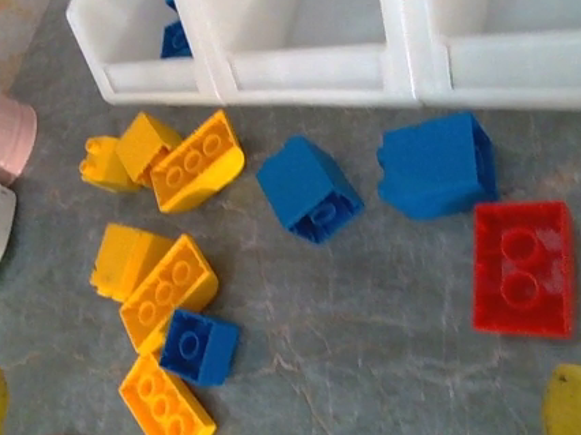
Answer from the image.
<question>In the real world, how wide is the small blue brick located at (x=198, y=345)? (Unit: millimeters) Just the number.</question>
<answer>39</answer>
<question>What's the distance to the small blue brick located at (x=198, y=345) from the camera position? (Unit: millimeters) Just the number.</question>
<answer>272</answer>
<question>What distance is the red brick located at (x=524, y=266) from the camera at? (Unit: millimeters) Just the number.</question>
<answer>194</answer>
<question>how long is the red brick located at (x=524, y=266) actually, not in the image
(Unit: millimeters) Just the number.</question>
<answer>48</answer>
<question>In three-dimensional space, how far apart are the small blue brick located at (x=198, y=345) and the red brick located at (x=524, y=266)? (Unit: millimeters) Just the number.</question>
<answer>160</answer>
